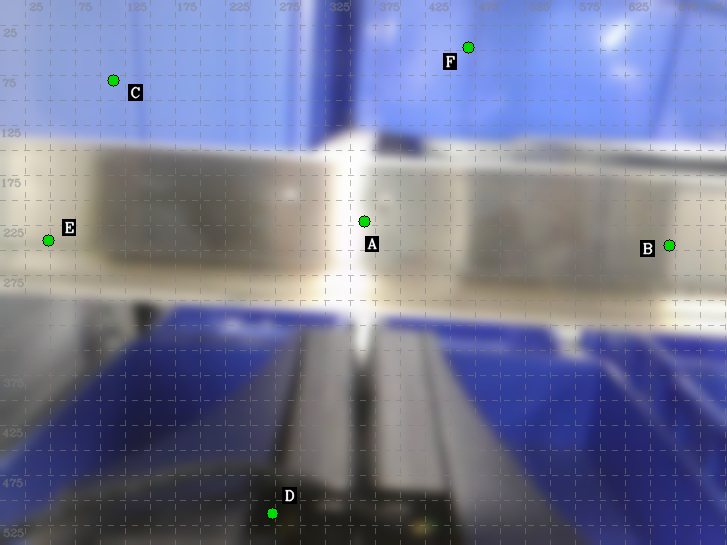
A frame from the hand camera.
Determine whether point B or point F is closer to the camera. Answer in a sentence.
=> Looking at point B and point F, what sits nearer the lens is point B.
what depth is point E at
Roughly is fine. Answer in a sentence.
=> The camera is separated from point E by 34 centimeters.
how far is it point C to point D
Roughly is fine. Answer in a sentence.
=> Point C and point D sit about 36 centimeters from each other.
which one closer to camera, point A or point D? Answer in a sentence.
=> From the camera's viewpoint, the closer of point A and point D is point D.
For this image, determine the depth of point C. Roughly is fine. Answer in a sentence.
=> Relative to the camera, point C sits at a depth of 37 centimeters.
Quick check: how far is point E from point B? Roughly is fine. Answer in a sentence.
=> In the real scene, point E and point B are separated by 36 centimeters, point to point.
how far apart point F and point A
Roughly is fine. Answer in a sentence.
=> Taking depth into account, point F and point A are 30 centimeters apart.
